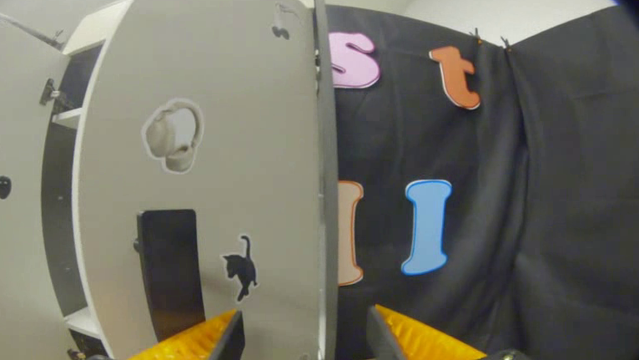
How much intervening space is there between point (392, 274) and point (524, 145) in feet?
2.471

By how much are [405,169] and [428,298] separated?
0.479 meters

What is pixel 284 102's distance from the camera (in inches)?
10.86

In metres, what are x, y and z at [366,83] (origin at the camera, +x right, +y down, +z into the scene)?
(0.142, -0.324, 0.743)

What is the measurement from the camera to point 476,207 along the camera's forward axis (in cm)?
77.8

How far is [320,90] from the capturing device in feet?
1.107

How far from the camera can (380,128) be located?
2.442 feet

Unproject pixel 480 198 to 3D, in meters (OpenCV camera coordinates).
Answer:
(0.544, 0.058, 0.784)

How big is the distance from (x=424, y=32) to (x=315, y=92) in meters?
0.814

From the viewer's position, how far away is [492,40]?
104.9 centimetres

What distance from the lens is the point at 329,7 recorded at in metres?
0.766

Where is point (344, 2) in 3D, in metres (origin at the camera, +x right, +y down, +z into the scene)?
(0.258, -1.840, 1.934)

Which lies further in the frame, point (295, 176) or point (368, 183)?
point (368, 183)

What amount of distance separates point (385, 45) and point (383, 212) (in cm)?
61.7

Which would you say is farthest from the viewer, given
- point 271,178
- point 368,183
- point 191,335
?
point 368,183

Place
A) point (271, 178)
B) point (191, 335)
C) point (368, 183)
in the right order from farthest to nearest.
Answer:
point (368, 183) > point (271, 178) > point (191, 335)

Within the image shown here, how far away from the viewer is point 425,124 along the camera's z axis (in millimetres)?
768

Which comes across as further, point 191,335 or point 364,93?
point 364,93

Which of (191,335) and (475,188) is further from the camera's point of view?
(475,188)

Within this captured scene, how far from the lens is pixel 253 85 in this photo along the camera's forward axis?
23.3 cm

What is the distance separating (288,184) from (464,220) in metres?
0.719

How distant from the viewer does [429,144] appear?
0.765 m

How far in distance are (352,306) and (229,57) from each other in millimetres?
774
